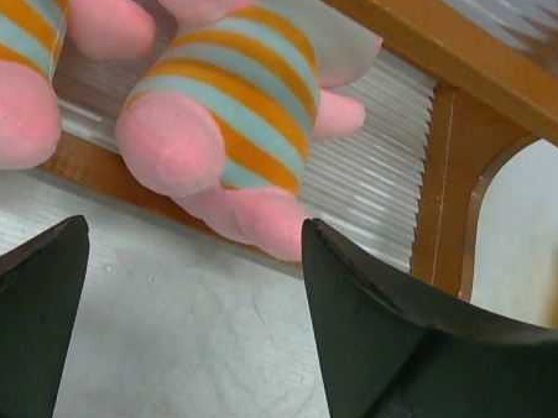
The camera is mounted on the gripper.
**Along the direction of approach, how far does the pink toy at (219, 123) lie ahead of the tips? Tell me briefly.**
Close to 0.044 meters.

